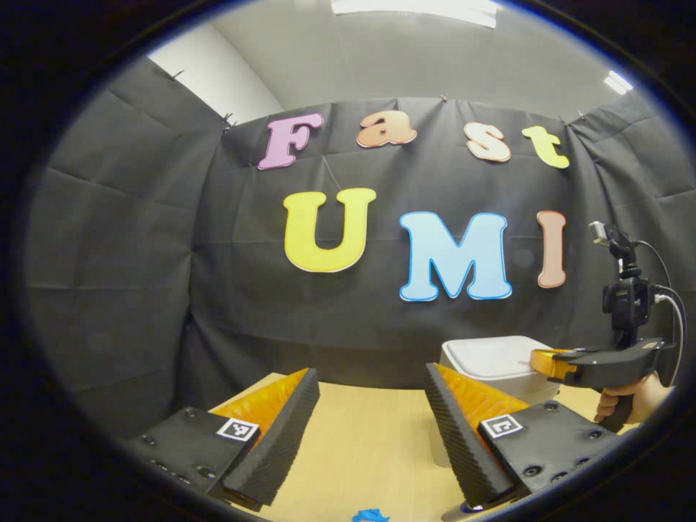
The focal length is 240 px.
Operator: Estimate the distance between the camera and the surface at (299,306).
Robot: About 83.6 centimetres.
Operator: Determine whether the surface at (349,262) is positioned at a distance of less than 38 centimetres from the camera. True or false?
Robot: False.
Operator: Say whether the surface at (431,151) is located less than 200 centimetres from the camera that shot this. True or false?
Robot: True.
